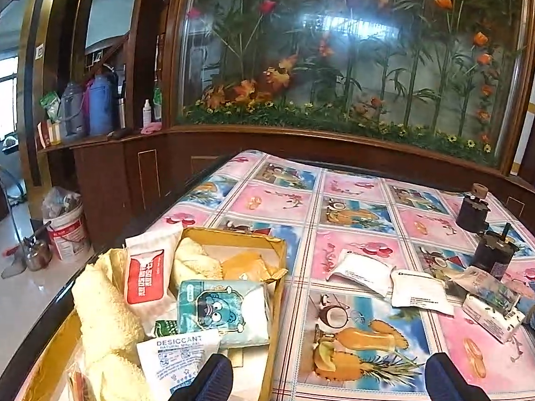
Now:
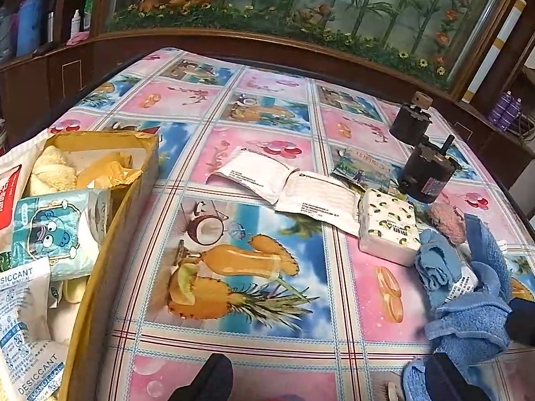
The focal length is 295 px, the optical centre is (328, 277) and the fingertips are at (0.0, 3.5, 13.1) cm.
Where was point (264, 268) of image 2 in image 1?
[383, 344]
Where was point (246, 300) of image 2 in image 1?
[374, 367]
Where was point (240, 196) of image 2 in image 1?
[355, 291]
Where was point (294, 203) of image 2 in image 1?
[403, 296]
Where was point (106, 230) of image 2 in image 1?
[273, 314]
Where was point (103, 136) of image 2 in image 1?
[234, 235]
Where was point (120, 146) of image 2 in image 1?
[249, 245]
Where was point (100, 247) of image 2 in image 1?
[271, 327]
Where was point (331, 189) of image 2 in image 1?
[427, 282]
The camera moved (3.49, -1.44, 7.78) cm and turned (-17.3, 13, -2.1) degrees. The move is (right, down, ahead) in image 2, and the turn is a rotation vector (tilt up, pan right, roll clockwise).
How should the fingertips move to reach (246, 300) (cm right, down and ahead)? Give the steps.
Same point in image 1: (374, 367)
Lens distortion: too large to triangulate
Depth by eye ≈ 19.4 cm
Right of the camera = (x − centre x) × depth ÷ focal length = (246 − 328) × 19.4 ÷ 295 = -5.4 cm
Down from the camera = (y − centre y) × depth ÷ focal length = (300 − 277) × 19.4 ÷ 295 = 1.5 cm
Offset = (right, down, depth) − fingertips = (-5.4, 1.5, 19.4) − (0.0, 3.5, 13.1) = (-5.4, -2.0, 6.3) cm
Is that point where the fingertips would close? no
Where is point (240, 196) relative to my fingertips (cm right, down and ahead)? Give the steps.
Same point in image 1: (355, 291)
Lens distortion: too large to triangulate
Depth by eye ≈ 25.3 cm
Right of the camera ≈ -8.0 cm
Down from the camera ≈ -7.3 cm
Offset = (right, down, depth) − fingertips = (-8.0, -7.3, 25.3) − (0.0, 3.5, 13.1) = (-8.0, -10.8, 12.2) cm
Is that point where the fingertips would close? no
